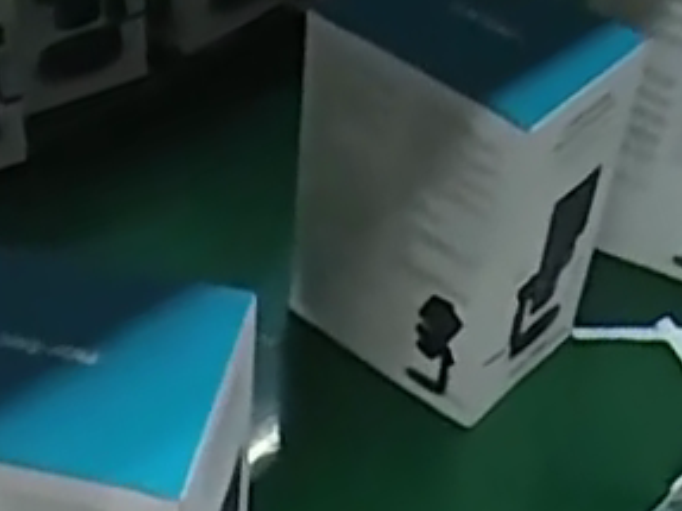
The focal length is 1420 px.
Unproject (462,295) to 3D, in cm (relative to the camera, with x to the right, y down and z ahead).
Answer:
(6.8, 2.3, 79.8)

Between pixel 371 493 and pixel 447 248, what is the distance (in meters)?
0.230

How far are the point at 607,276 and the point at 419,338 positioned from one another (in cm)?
16.0

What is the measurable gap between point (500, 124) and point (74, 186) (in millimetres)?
452

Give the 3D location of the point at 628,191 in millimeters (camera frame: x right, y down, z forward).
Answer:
(193, -43, 953)

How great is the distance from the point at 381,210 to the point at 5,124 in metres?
0.301

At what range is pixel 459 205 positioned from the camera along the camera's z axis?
76.6 cm

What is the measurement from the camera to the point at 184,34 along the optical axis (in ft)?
3.526

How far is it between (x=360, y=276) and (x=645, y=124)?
0.711 feet

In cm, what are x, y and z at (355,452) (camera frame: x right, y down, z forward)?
(0.9, 13.1, 94.0)

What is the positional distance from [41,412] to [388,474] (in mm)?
371

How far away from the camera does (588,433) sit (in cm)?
114.2

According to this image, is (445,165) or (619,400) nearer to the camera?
(445,165)

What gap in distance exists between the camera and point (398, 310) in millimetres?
848

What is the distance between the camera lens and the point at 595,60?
758 mm

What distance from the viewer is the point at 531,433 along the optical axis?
1.158 metres

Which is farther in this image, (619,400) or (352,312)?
(619,400)

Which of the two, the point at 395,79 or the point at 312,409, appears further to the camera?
the point at 312,409

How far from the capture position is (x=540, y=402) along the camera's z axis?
3.777 feet

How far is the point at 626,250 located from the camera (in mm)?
977

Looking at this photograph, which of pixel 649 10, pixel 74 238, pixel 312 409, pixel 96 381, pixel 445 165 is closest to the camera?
pixel 96 381

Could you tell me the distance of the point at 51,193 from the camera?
1074 millimetres

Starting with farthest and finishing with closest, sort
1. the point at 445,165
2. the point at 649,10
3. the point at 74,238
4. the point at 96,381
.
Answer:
the point at 74,238, the point at 649,10, the point at 445,165, the point at 96,381
